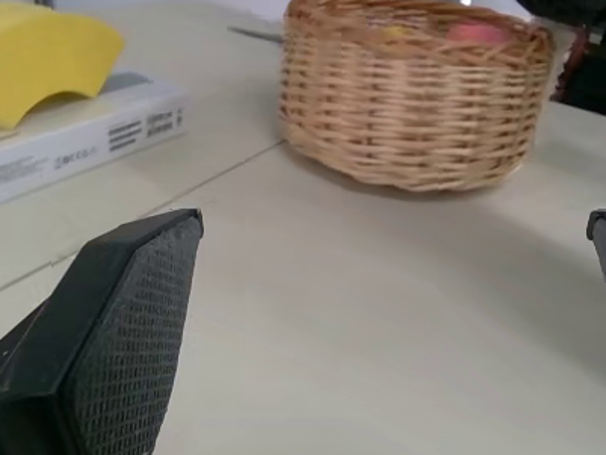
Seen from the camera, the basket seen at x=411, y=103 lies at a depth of 36.2 cm.
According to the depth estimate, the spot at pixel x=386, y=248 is 34.4 cm from the camera.
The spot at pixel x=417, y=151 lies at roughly 37.6 cm from the camera.
